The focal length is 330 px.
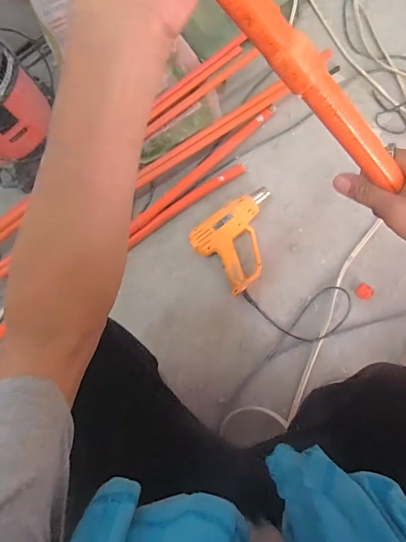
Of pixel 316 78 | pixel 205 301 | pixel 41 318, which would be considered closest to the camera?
pixel 316 78

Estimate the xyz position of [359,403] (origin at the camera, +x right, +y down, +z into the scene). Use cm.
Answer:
(19.7, 16.5, 41.0)

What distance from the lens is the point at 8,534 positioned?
195 mm

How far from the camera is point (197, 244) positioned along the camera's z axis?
78.9cm

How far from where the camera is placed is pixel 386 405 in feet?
1.286

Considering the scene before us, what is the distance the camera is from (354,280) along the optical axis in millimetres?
780

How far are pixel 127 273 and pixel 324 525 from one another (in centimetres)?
72.9

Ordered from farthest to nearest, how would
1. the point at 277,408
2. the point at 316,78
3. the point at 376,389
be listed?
the point at 277,408 > the point at 376,389 > the point at 316,78

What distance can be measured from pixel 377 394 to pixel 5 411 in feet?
1.269

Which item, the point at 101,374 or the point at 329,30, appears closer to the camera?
the point at 101,374

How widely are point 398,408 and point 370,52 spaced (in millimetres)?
1049

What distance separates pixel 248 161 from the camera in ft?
2.943

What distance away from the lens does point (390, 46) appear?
3.032ft

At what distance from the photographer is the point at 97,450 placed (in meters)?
0.464

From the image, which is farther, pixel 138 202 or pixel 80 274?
pixel 138 202

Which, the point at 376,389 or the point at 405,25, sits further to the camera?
the point at 405,25

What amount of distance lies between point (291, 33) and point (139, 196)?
2.416ft

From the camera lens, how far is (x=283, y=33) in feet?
0.634

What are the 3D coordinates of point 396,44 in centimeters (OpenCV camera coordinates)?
(61.4, -72.2, 92.0)

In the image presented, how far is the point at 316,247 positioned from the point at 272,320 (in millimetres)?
218

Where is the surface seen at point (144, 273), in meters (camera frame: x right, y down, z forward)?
(-0.149, 0.004, 0.872)

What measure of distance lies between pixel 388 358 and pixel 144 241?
674 mm

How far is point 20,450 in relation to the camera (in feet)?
0.686
